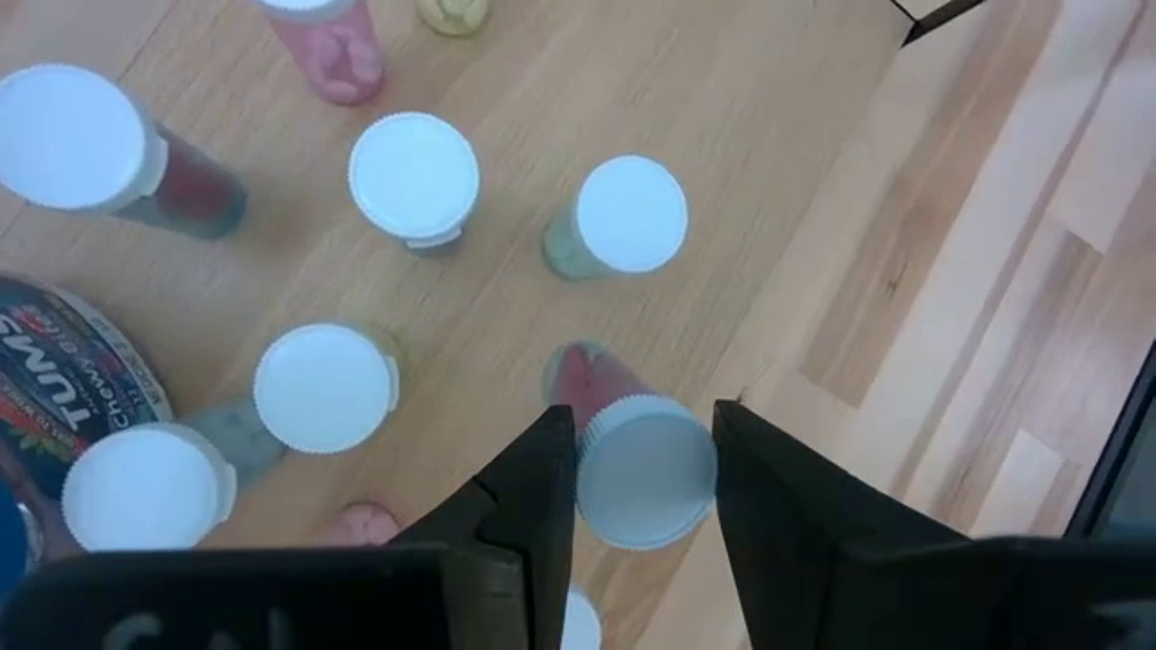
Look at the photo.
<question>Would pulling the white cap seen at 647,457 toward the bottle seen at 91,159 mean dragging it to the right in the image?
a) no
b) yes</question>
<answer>a</answer>
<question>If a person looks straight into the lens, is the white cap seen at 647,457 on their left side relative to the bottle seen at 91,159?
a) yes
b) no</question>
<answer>a</answer>
